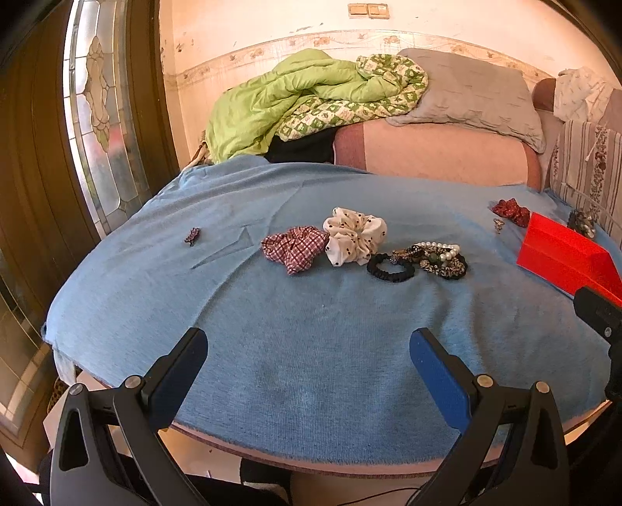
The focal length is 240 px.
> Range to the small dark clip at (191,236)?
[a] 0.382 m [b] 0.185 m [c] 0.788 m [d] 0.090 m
[a]
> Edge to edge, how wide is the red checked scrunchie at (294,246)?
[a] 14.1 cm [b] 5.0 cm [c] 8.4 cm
[c]
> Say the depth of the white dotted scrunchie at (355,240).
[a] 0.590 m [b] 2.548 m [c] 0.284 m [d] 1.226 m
[c]
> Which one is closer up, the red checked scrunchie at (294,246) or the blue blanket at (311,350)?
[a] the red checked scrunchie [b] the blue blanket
[b]
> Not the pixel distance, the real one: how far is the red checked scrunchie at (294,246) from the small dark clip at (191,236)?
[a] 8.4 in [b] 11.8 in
[a]
